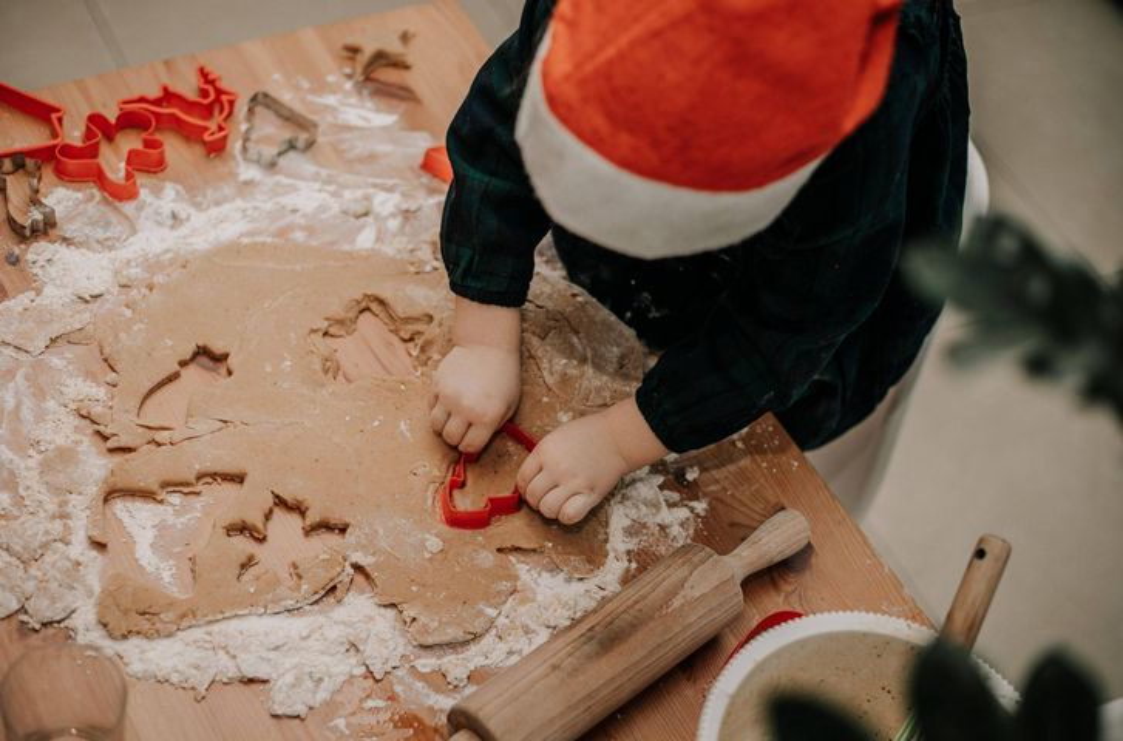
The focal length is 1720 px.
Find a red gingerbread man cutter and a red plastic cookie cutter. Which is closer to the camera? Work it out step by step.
Red gingerbread man cutter: at (491, 502), depth ~ 122.7 cm
Red plastic cookie cutter: at (192, 110), depth ~ 143.9 cm
Compare the depths: 122.7 < 143.9
Answer: red gingerbread man cutter
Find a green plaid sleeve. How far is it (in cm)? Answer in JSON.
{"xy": [766, 337], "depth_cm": 122.1}
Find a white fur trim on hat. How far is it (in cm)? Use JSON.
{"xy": [629, 193], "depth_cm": 97.6}
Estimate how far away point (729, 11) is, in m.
0.927
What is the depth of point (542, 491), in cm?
122.5
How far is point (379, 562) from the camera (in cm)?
119.0
